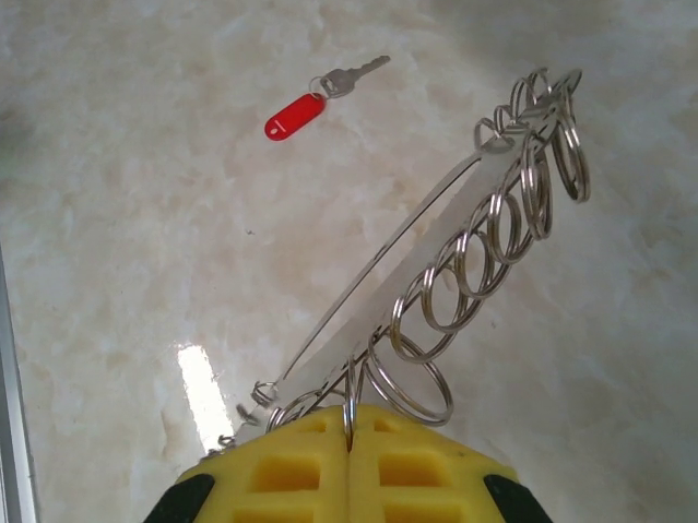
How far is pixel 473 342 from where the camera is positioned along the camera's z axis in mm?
232

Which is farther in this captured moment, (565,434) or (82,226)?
(82,226)

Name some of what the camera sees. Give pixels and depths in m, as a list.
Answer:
- red key [297, 115]: 0.310 m

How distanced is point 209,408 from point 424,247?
15.7cm

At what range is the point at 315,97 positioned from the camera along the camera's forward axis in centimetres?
31.3

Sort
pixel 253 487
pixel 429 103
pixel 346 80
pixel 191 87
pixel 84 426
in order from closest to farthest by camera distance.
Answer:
pixel 253 487, pixel 84 426, pixel 429 103, pixel 346 80, pixel 191 87

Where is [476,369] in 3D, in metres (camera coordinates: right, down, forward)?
(0.068, 0.057, 0.226)

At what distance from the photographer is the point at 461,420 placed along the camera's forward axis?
0.219 meters

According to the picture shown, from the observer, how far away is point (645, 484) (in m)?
0.194

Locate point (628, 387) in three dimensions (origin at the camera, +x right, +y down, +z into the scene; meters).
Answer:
(0.138, 0.062, 0.210)

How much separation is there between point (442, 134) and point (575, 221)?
9.9 cm

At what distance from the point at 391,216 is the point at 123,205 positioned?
0.196 m

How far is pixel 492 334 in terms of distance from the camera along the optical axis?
0.232 meters

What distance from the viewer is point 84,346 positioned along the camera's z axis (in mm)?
275

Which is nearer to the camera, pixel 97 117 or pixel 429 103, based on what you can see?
pixel 429 103

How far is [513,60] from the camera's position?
296 mm

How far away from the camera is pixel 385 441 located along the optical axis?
73 millimetres

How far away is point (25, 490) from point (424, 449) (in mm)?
286
